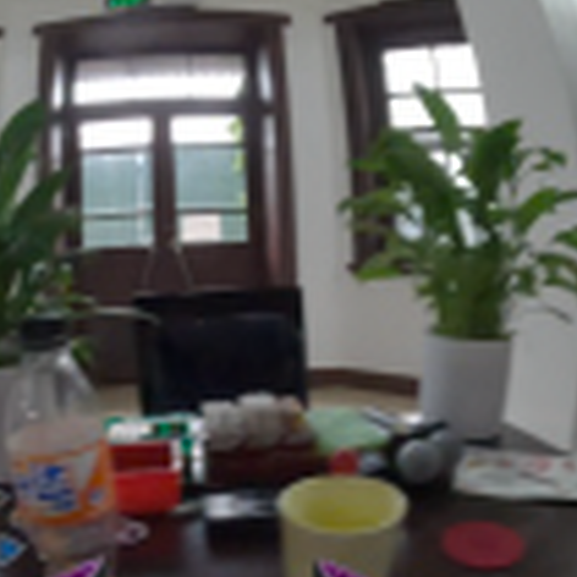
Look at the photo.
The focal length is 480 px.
Question: Camera distance of the spot at pixel (354, 112), in millimetres? Leave out the unit.
Answer: 3479

Question: What depth does the camera see the red disc at, in millimetres? Leave out the unit.
Answer: 412

Question: Would you say the wooden door at pixel (162, 162) lies more than 2600 mm from where the camera is?
Answer: Yep.

